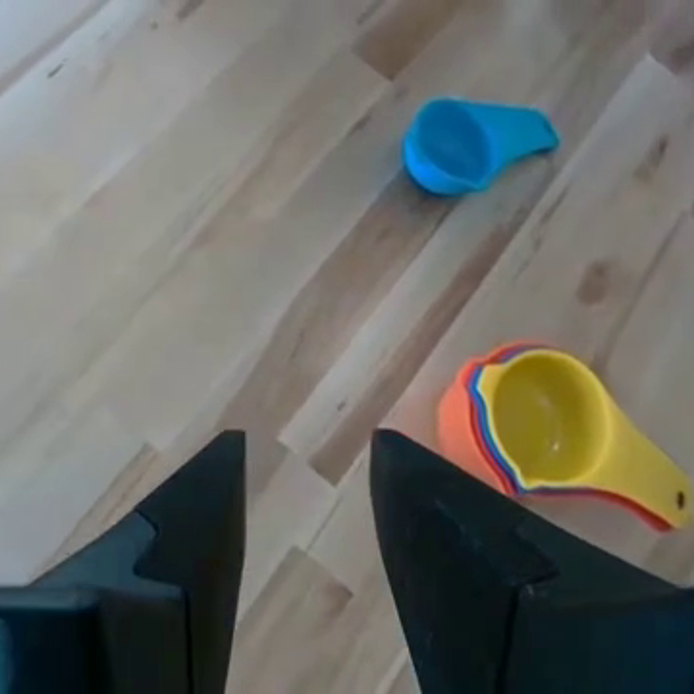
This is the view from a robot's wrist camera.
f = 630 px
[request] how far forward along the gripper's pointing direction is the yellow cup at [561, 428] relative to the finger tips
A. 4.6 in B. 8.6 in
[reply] B.
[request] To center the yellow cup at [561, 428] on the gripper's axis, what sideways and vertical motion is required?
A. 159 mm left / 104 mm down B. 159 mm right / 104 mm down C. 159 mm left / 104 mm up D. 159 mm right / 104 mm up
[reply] B.
